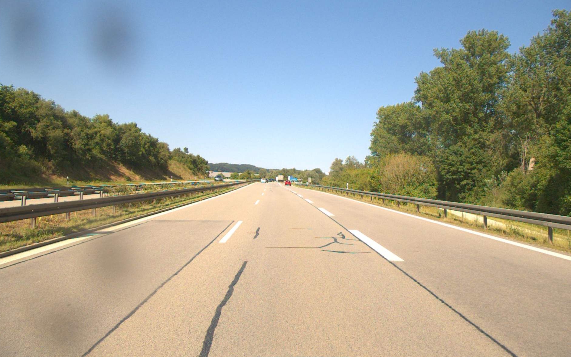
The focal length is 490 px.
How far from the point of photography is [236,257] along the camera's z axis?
9.60m

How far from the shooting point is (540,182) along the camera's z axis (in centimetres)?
4794

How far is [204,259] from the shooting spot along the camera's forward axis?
9.37 m

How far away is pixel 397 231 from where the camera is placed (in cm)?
1483

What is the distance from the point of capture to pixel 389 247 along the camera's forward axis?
11322 millimetres

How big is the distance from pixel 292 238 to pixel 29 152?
49.5m

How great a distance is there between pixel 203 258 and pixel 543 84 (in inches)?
3245

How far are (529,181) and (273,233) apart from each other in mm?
50912

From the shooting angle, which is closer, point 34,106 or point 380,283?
point 380,283

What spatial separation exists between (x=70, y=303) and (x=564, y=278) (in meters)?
7.41

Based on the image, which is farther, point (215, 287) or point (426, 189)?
point (426, 189)

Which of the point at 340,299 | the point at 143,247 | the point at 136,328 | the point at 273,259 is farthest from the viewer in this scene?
the point at 143,247

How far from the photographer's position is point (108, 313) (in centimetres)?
559

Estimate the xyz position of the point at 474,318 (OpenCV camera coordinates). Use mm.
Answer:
(2142, 1511, 5525)

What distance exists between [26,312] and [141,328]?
161cm

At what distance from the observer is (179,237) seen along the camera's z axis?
1278 centimetres

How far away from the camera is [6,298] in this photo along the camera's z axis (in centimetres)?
622

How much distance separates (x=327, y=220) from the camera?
18.9 metres

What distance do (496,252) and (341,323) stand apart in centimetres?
681

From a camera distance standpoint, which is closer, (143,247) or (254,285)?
(254,285)

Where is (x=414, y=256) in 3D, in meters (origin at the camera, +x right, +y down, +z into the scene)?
(2.64, 1.52, 9.95)

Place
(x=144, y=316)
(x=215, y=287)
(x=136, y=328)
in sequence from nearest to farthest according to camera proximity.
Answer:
(x=136, y=328), (x=144, y=316), (x=215, y=287)

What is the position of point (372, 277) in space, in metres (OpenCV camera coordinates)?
(1.38, 1.51, 7.77)
